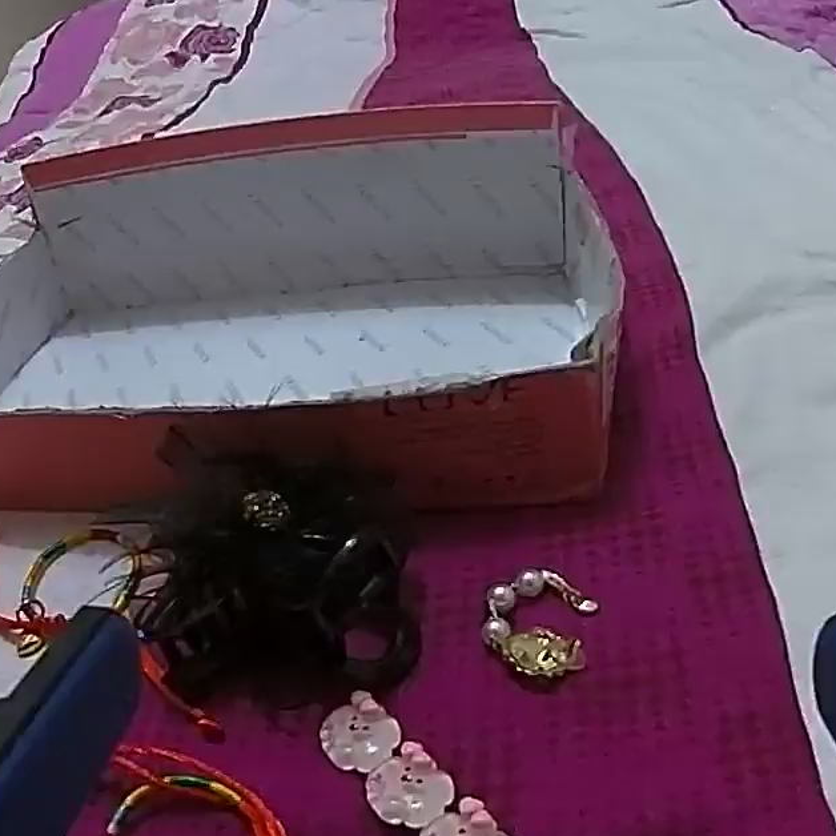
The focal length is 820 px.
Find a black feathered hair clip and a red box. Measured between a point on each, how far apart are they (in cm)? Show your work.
Black feathered hair clip: at (274, 595), depth ~ 18.7 cm
Red box: at (393, 294), depth ~ 37.8 cm
Offset in the image plane ~ 9.2 cm
Depth offset = 37.8 - 18.7 = 19.1 cm
Distance = sqrt(offset in the image plane**2 + depth offset**2) = sqrt(9.2**2 + 19.1**2) = 21.2 cm
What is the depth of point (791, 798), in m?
0.150
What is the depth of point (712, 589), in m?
0.207
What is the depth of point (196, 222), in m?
0.375
